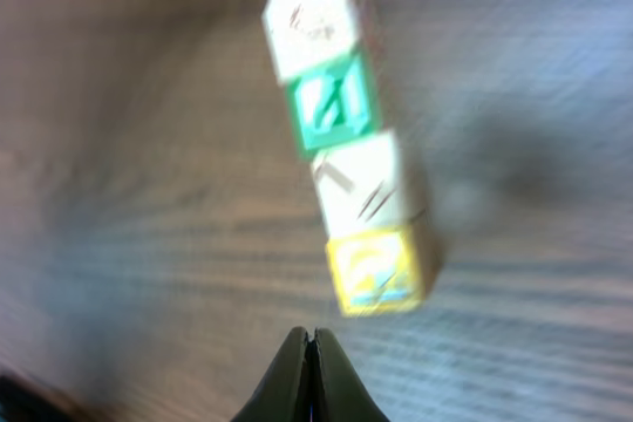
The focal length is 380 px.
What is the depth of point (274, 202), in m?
0.184
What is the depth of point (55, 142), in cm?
25.7
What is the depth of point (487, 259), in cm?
14.4
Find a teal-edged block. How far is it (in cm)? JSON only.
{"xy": [332, 97], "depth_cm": 13.0}
